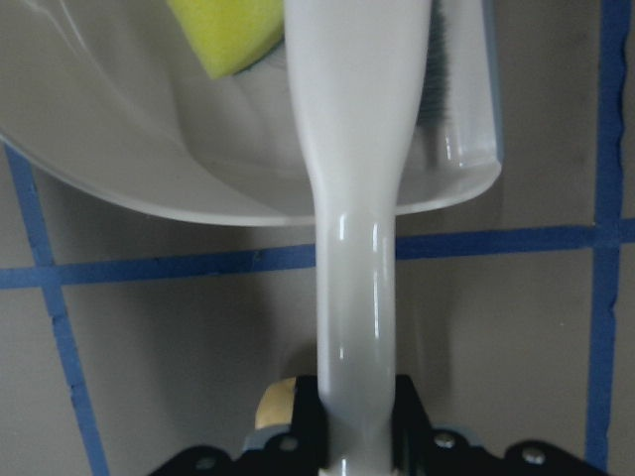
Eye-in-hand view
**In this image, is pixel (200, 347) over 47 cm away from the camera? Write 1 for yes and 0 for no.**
0

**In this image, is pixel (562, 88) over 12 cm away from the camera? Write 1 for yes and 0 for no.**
1

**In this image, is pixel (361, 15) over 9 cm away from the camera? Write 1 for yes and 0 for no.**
1

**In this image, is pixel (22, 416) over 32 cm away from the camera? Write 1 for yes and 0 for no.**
0

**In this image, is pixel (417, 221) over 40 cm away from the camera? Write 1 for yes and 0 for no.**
0

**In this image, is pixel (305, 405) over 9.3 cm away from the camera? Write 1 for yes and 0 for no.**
1

